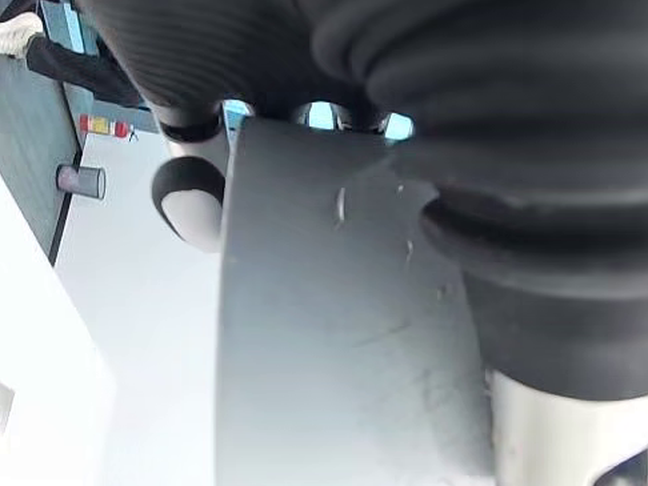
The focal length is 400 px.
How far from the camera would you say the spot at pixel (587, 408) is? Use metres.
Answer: approx. 0.059 metres
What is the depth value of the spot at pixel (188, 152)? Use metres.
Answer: approx. 0.109 metres
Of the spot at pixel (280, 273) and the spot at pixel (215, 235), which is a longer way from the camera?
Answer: the spot at pixel (215, 235)
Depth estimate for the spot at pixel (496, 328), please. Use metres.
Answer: approx. 0.066 metres
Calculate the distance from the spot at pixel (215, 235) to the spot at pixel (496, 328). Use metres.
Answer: approx. 0.079 metres
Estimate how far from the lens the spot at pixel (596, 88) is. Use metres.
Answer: approx. 0.040 metres
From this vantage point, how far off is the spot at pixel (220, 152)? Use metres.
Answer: approx. 0.111 metres
